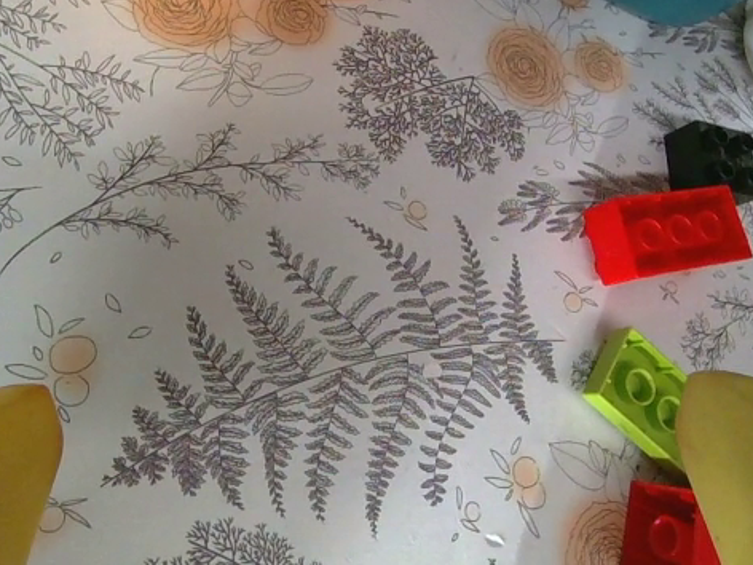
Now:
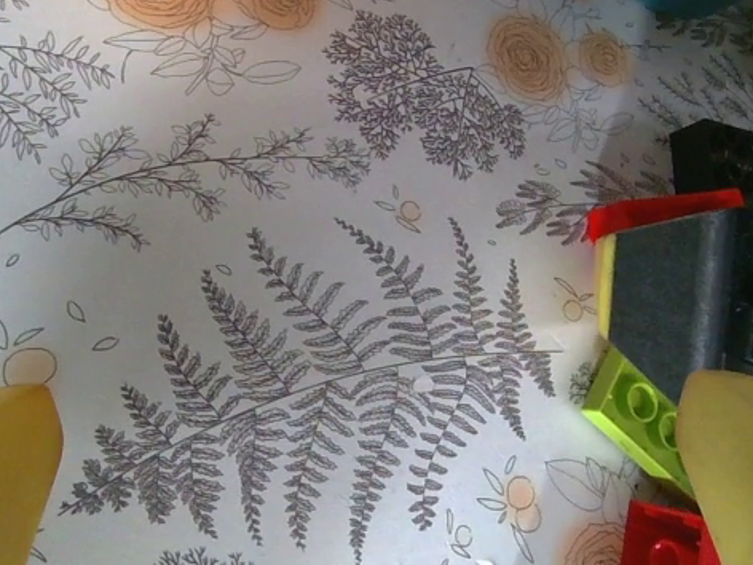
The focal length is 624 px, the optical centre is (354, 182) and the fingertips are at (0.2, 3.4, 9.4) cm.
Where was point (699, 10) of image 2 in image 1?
[689, 18]
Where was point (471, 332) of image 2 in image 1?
[476, 322]
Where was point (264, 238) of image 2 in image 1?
[282, 236]
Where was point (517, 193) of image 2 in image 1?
[518, 193]
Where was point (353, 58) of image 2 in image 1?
[361, 70]
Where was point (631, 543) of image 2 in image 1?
[633, 520]
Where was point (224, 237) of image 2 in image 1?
[245, 235]
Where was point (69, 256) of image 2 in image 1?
[106, 253]
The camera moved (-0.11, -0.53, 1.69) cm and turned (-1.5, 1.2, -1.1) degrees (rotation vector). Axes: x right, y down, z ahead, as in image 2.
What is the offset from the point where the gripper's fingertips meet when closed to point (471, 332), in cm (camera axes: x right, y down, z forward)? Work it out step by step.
In image 1: (476, 322)
Lens distortion: small
Without the rotation = (476, 322) rotated by (1.5, -1.2, 1.1) degrees = (459, 307)
Parallax in y = 307 - 332 = -25 px
Pixels from centre = 307 - 182 = 125 px
Depth = (focal length · move down - pixels from centre · move ahead) / parallax = (624 · (-0.53) - 125 · 1.69) / (-25) = (-330.72 - 211.25) / (-25) = -541.97 / (-25) = 21.7 cm
Right of the camera = (x - centre x) · depth / focal length = (471 - 354) · 21.7 / 624 = 4.1 cm
Down from the camera = (y - centre y) · depth / focal length = (332 - 182) · 21.7 / 624 = 5.2 cm
Offset = (right, down, depth) - fingertips = (4.1, 5.2, 21.7) - (0.2, 3.4, 9.4) = (3.9, 1.8, 12.3) cm
Would closing now pinch that exact spot? no
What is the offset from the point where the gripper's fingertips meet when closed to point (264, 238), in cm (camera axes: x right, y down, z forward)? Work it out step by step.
In image 1: (282, 236)
Lens distortion: small
Without the rotation = (282, 236) rotated by (1.5, -1.2, 1.1) degrees = (268, 218)
Parallax in y = 218 - 238 = -20 px
Pixels from centre = 218 - 182 = 36 px
Depth = (focal length · move down - pixels from centre · move ahead) / parallax = (624 · (-0.53) - 36 · 1.69) / (-20) = (-330.72 - 60.84) / (-20) = -391.56 / (-20) = 19.6 cm
Right of the camera = (x - centre x) · depth / focal length = (264 - 354) · 19.6 / 624 = -2.8 cm
Down from the camera = (y - centre y) · depth / focal length = (238 - 182) · 19.6 / 624 = 1.8 cm
Offset = (right, down, depth) - fingertips = (-2.8, 1.8, 19.6) - (0.2, 3.4, 9.4) = (-3.0, -1.6, 10.2) cm
Would closing now pinch that exact spot? no
